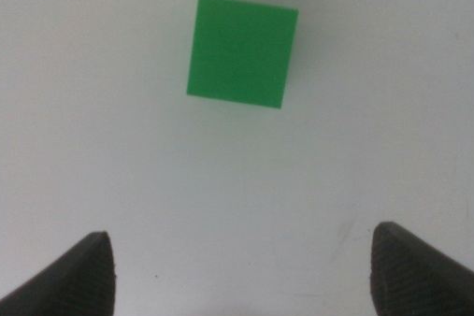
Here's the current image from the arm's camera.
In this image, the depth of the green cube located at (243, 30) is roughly 20 centimeters.
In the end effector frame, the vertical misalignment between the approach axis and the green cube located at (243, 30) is 5 centimeters up.
